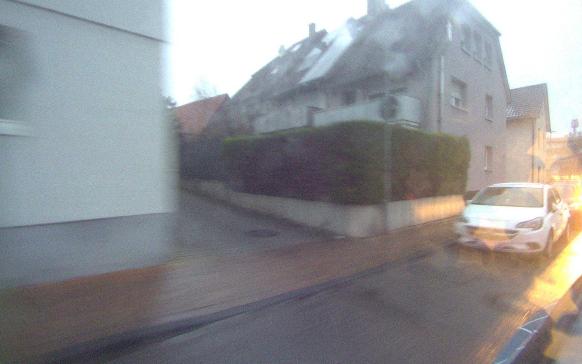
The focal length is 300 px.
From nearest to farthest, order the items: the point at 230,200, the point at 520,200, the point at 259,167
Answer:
the point at 520,200 < the point at 259,167 < the point at 230,200

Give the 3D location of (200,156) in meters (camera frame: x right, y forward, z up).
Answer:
(-4.16, 14.39, 1.04)

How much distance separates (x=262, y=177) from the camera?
1037 centimetres

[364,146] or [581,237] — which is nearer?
[364,146]

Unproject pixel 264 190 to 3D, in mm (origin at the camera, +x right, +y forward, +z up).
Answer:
(-802, 10453, -405)

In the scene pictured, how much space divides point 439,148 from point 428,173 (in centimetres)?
93

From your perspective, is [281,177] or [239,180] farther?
[239,180]

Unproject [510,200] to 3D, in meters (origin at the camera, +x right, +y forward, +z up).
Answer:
(5.09, 6.85, -0.48)

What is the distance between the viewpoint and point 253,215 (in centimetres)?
955

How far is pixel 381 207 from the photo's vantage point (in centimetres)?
769

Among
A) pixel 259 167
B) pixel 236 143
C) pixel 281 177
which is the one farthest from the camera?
pixel 236 143

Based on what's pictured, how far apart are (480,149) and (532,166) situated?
979 cm

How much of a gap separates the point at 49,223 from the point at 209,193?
9.74 meters

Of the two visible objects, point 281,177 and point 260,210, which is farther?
point 260,210

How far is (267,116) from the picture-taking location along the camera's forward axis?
726 inches

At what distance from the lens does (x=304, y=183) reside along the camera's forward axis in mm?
8739

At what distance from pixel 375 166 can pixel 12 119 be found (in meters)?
6.70

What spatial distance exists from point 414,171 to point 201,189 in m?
9.65

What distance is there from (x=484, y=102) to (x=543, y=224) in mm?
12368

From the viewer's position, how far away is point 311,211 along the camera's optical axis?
8.66m

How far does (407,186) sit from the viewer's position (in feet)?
27.5

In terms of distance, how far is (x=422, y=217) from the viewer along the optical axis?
9.24 meters

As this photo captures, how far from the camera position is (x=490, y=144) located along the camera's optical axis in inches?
658
